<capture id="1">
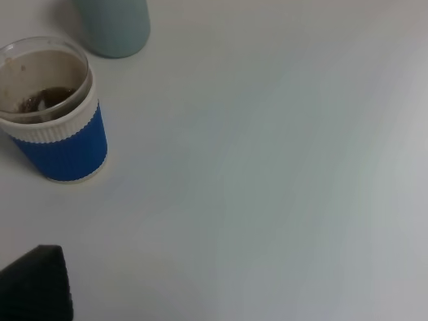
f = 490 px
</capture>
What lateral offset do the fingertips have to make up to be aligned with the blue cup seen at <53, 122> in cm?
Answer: Left 13.5 centimeters
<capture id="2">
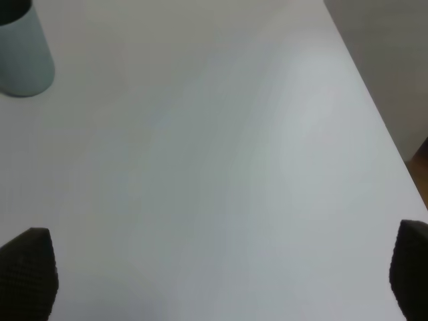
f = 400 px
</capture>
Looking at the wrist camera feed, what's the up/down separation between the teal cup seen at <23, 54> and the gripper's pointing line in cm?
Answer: Up 1.9 centimeters
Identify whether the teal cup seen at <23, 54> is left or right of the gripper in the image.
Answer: Left
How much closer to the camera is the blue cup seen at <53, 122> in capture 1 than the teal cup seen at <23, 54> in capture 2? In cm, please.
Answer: 8.9 centimeters
